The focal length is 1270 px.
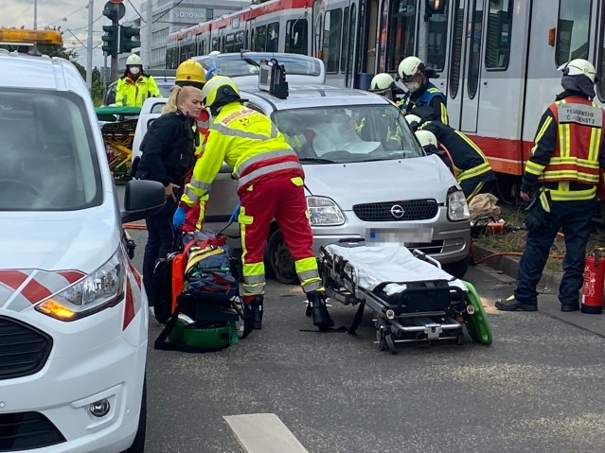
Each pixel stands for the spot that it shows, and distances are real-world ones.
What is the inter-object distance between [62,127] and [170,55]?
4200 centimetres

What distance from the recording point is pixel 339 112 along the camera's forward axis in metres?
12.1

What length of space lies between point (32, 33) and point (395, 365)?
3728 millimetres

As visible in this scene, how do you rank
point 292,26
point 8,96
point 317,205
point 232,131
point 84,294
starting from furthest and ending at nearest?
point 292,26
point 317,205
point 232,131
point 8,96
point 84,294

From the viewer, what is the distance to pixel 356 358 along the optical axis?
8.09 meters

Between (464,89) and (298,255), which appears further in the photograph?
(464,89)

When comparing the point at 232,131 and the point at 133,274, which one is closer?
the point at 133,274

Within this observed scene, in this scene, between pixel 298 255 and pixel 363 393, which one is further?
pixel 298 255

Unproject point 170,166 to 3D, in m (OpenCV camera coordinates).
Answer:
(-0.99, -0.45, 9.67)

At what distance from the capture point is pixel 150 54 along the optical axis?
57683 mm

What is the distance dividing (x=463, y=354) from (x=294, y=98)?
4684mm

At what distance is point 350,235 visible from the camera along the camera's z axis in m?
10.7

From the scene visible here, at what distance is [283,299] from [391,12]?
10.8 meters

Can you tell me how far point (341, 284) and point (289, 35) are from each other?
20.0 meters

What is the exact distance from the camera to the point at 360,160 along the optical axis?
11615mm

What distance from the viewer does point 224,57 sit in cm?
1977

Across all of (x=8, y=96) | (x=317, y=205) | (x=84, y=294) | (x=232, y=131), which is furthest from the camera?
(x=317, y=205)

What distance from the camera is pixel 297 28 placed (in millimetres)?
27848

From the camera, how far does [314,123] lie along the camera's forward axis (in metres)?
11.9

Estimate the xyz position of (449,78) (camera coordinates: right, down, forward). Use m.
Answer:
(2.06, -2.07, 17.75)

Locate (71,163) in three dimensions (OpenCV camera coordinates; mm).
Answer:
(-1057, -292, 5915)

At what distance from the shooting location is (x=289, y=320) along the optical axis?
372 inches

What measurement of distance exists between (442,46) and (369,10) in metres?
3.74
